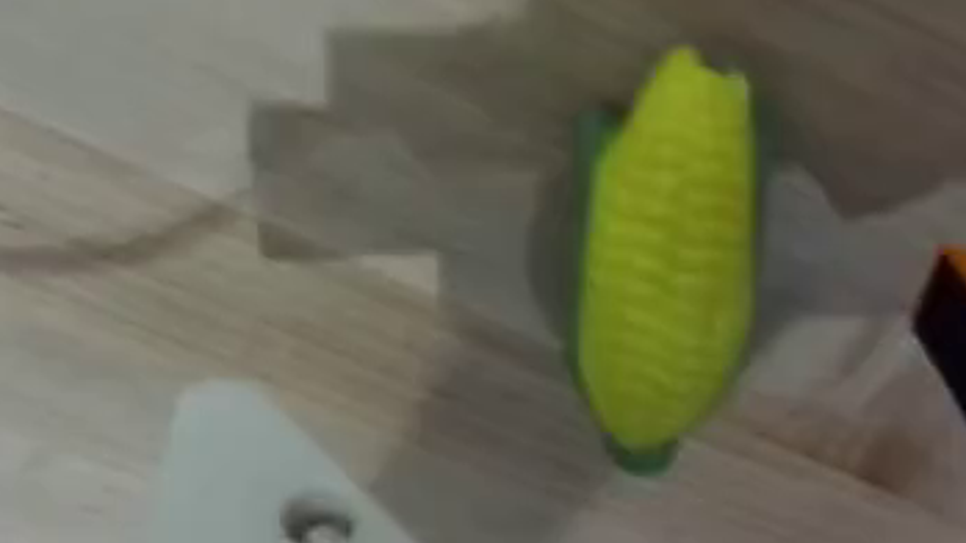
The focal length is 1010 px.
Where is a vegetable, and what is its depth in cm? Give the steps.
Pixel: (668, 245)
Opposite edges: (582, 256), (754, 264)
Size in pixels = sqrt((754 - 582)^2 + (264 - 256)^2) = 172 px
True size ≈ 3.0 cm
Distance from the camera = focal length * true size / size in pixels = 1010 * 3.0 / 172 = 17.6 cm
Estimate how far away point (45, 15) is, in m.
0.184
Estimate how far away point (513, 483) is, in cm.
24.7
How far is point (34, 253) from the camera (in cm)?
21.0
